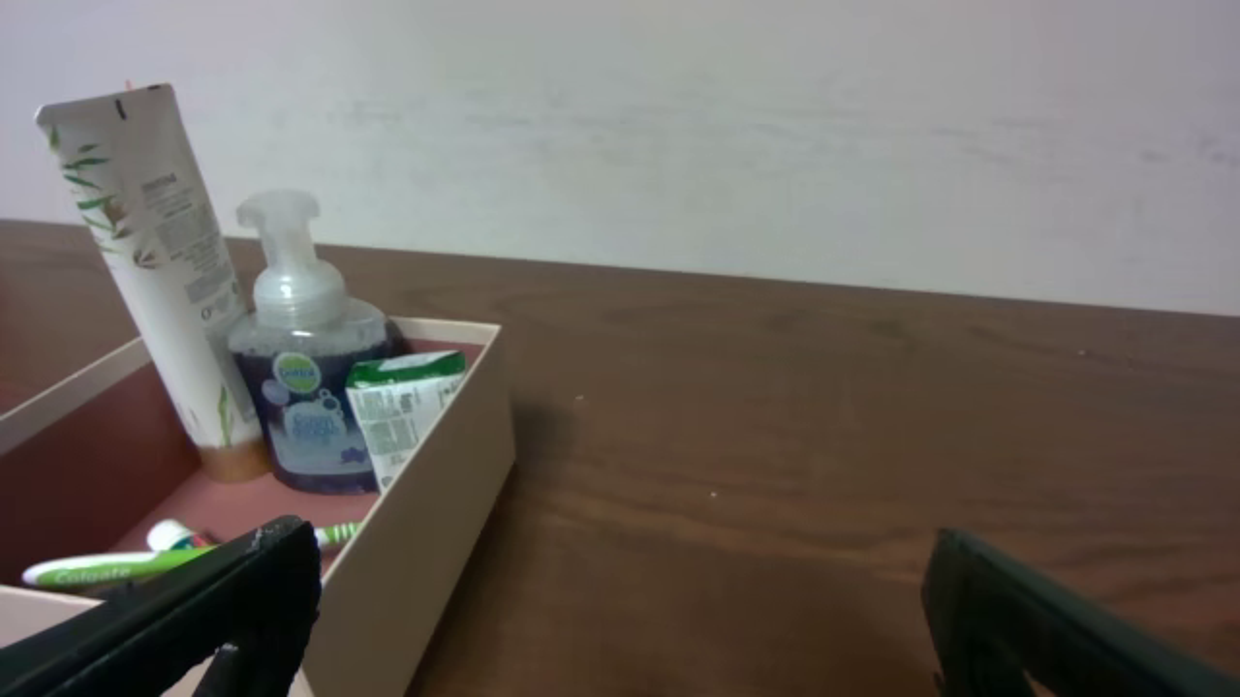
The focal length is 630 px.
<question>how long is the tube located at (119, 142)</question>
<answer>Roughly 18.8cm.</answer>
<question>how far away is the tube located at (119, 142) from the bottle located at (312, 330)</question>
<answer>Roughly 11.4cm.</answer>
